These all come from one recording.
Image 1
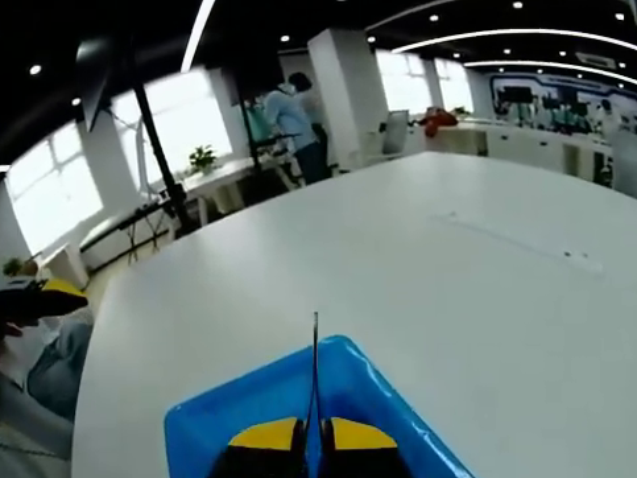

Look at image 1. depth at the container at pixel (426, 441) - 83 millimeters
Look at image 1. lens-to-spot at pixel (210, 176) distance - 2214 millimeters
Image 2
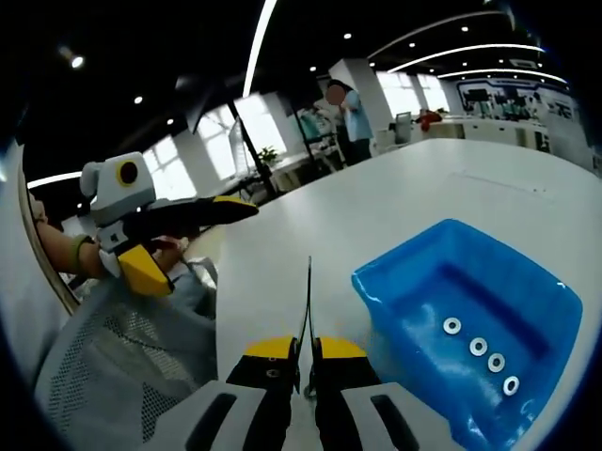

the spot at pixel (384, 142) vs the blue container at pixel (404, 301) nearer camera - The blue container at pixel (404, 301)
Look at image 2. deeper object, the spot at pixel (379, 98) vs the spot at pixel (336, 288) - The spot at pixel (379, 98)
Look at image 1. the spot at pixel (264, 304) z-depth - 300 millimeters
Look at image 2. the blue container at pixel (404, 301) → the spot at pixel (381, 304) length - 61 millimeters
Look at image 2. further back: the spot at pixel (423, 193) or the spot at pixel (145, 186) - The spot at pixel (423, 193)
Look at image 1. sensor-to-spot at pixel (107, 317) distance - 357 millimeters
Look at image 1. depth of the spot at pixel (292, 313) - 274 millimeters
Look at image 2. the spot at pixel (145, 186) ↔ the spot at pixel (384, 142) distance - 3524 millimeters
